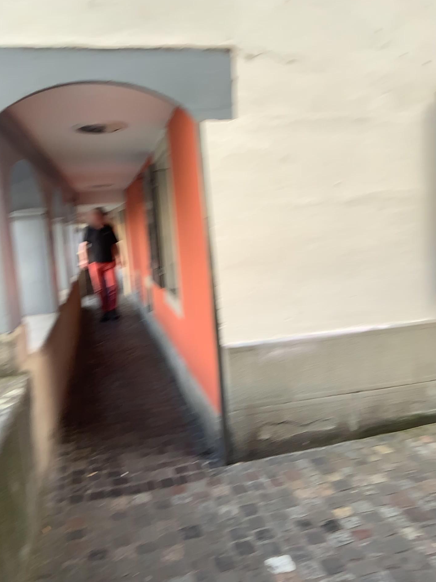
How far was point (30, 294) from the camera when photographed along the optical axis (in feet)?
14.9

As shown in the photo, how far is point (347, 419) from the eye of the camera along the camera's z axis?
3.08 m

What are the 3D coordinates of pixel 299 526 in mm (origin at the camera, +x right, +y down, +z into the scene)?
(377, 1092, 2274)

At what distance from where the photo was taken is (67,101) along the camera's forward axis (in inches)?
112

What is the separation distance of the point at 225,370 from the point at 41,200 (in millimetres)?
2981

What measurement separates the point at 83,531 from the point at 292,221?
1.97 meters

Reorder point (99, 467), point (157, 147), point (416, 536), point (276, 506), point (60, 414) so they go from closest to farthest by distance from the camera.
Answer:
point (416, 536)
point (276, 506)
point (99, 467)
point (60, 414)
point (157, 147)

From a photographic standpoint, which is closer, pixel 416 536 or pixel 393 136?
pixel 416 536

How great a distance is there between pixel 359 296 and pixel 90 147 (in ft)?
8.64

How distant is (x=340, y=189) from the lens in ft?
9.62

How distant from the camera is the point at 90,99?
112 inches

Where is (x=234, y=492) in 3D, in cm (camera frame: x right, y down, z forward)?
(9, 106, 260)

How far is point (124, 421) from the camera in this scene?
12.0ft

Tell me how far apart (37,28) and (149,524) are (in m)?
2.54

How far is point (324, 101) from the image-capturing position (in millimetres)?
2846

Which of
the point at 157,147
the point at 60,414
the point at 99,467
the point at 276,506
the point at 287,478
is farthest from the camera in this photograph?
the point at 157,147

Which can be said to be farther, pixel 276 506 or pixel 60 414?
pixel 60 414

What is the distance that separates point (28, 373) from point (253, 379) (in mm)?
1251

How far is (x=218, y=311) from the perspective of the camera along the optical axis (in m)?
2.82

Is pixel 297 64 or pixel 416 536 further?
pixel 297 64

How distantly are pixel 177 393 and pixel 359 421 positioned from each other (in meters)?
1.64

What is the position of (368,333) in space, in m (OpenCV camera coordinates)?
(0.93, 0.27, 3.04)

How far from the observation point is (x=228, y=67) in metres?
2.72
